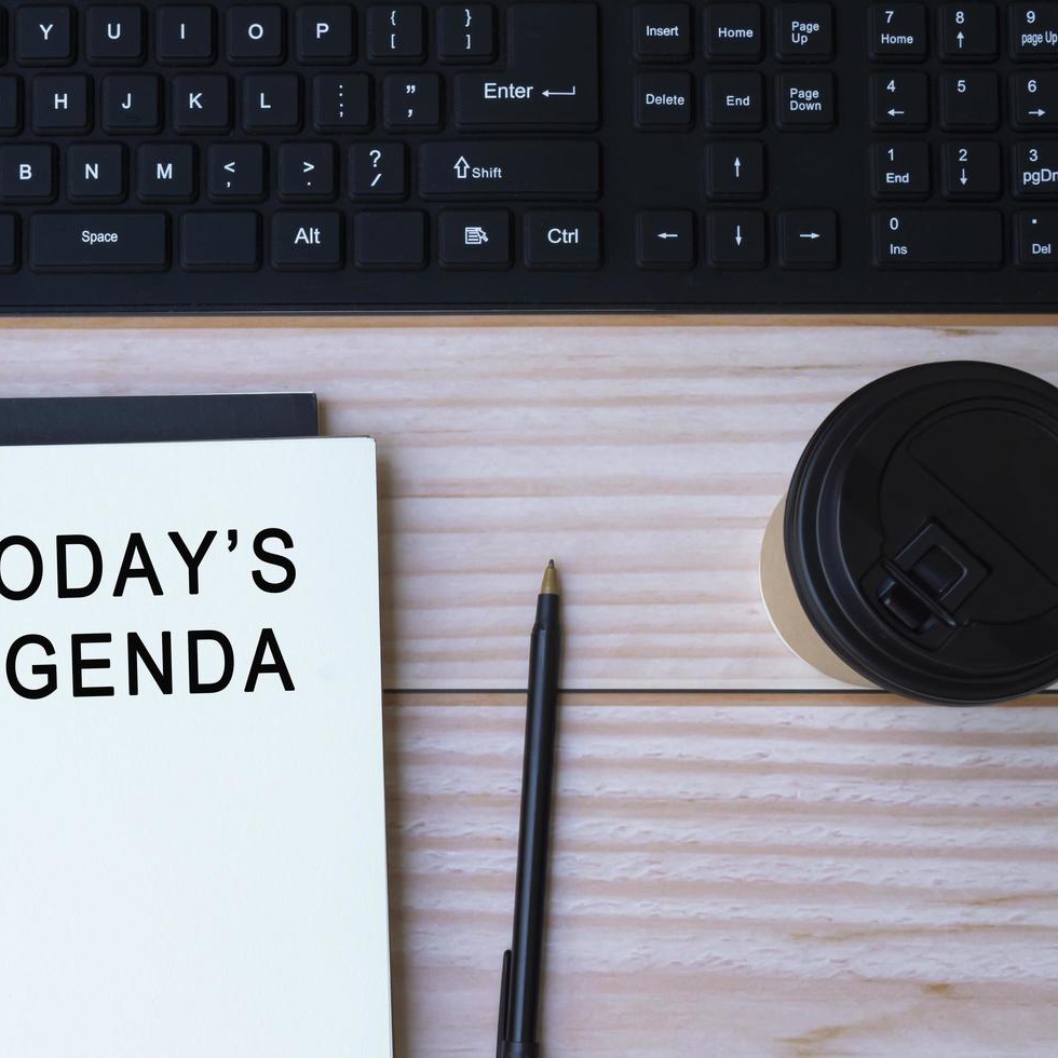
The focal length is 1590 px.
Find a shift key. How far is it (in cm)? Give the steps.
Position in the image: (509, 168)
Edge pixels: (418, 170), (597, 168)
Span in the image = √((597 − 418)² + (170 − 168)²) = 179 px
Actual span ≈ 5.0 cm
Depth = focal length × actual span / span in the image = 1590 × 5.0 / 179 = 44.4 cm
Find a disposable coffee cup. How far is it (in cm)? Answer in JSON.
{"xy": [951, 538], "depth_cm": 39.7}
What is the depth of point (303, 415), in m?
0.445
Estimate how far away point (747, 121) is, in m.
0.440
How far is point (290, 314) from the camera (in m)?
0.447
